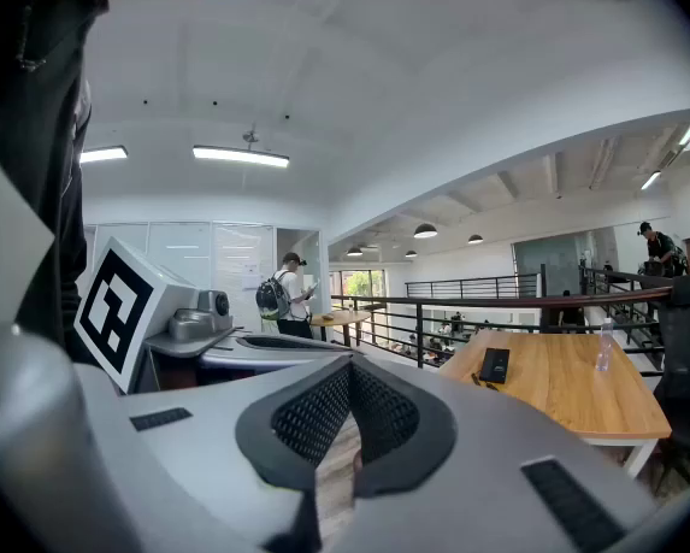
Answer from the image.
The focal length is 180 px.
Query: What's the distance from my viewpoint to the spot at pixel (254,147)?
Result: ~100.7 inches
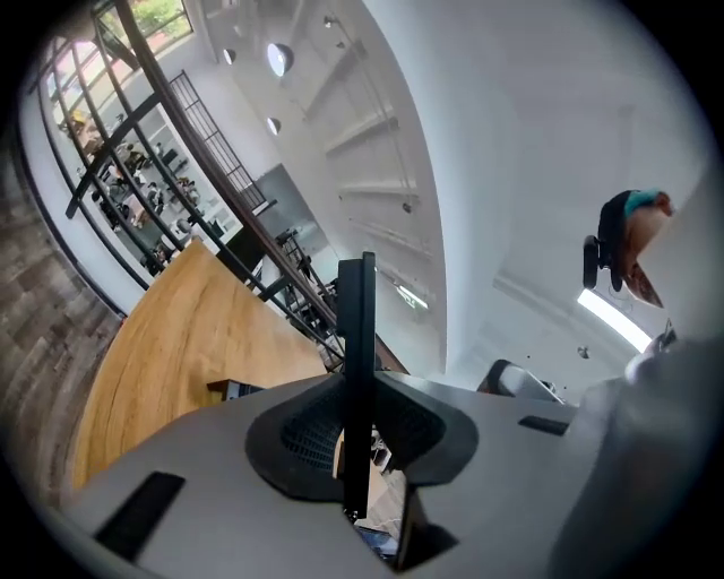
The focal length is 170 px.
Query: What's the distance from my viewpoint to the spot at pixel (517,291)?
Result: ~84.3 inches
